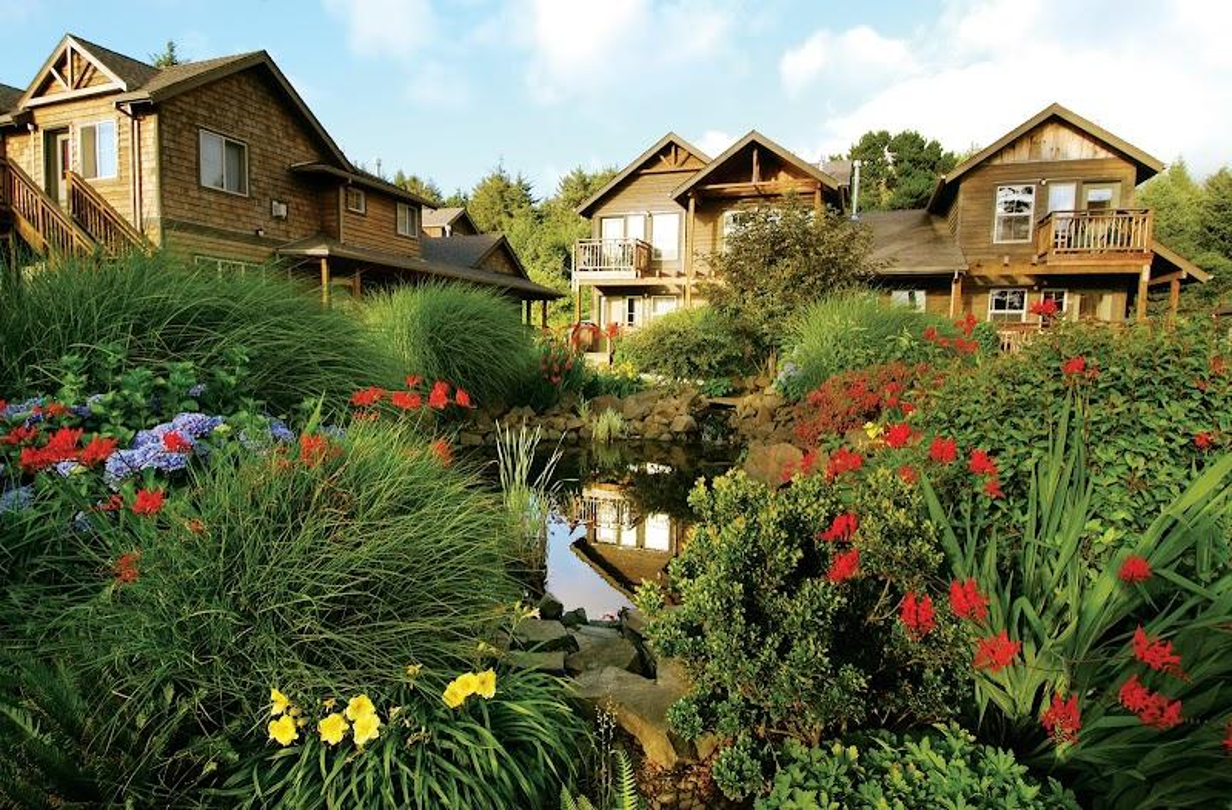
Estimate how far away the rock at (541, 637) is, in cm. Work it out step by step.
Endpoints: (513, 636), (575, 638)
Physical size ~ 27.4 cm
Apparent size = sqrt((575 - 513)**2 + (638 - 636)**2) = 62 px
Focal length ~ 690 px
Depth = focal length * physical size / apparent size = 690 * 27.4 / 62 = 304.9 cm
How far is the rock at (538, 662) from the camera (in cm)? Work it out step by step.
Endpoints: (505, 662), (565, 663)
Physical size ~ 20.8 cm
Apparent size = sqrt((565 - 505)**2 + (663 - 662)**2) = 60 px
Depth = focal length * physical size / apparent size = 690 * 20.8 / 60 = 239.2 cm
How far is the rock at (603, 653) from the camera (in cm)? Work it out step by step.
Endpoints: (566, 660), (639, 656)
Physical size ~ 31.4 cm
Apparent size = sqrt((639 - 566)**2 + (660 - 656)**2) = 73 px
Depth = focal length * physical size / apparent size = 690 * 31.4 / 73 = 296.8 cm
